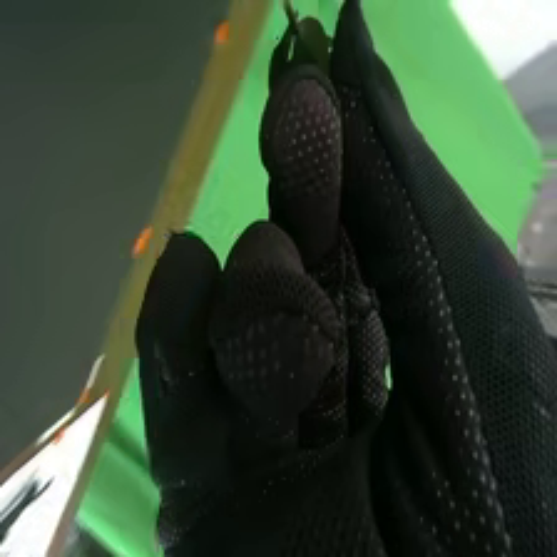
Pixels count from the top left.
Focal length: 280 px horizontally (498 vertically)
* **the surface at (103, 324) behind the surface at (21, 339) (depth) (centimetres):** 9
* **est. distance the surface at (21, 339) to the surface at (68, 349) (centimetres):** 5
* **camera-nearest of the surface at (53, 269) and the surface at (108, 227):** surface at (53, 269)
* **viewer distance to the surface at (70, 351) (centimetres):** 27
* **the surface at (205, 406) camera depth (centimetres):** 7
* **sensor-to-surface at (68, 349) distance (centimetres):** 26
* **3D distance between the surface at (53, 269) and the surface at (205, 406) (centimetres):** 21
